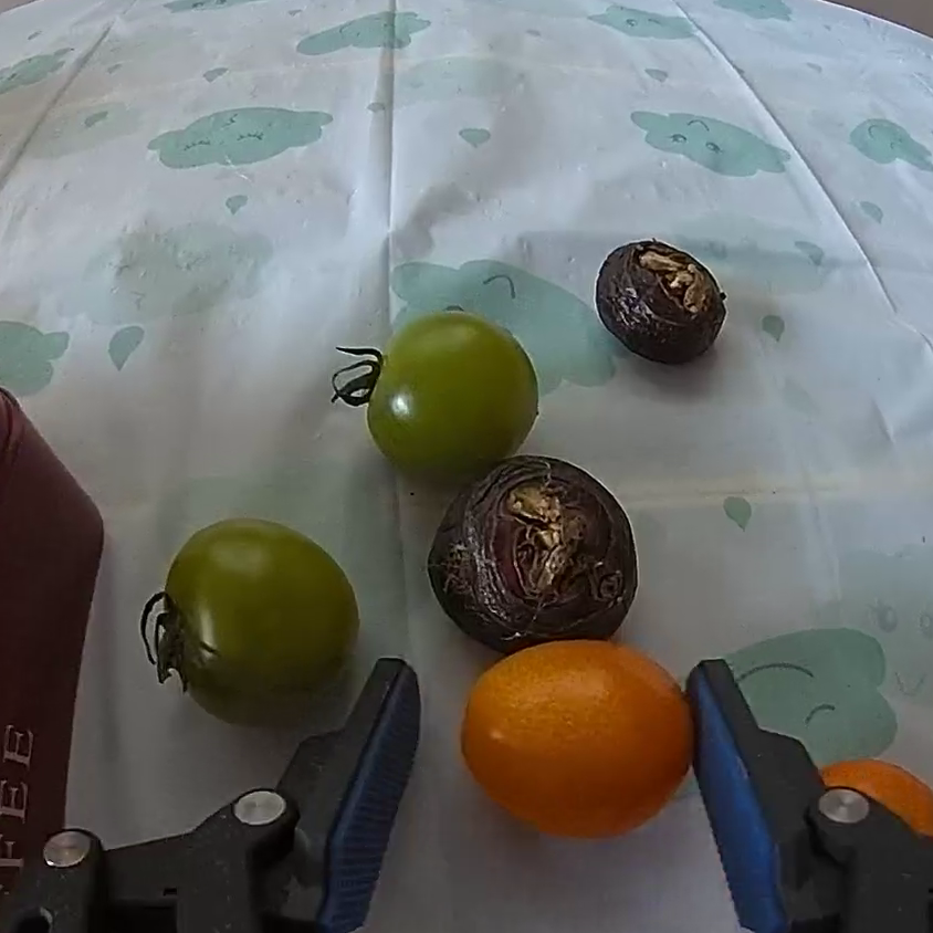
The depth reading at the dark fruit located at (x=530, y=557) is 12.3 centimetres.
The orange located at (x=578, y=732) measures 3.8 centimetres across.
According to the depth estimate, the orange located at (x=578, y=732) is 10.1 centimetres from the camera.
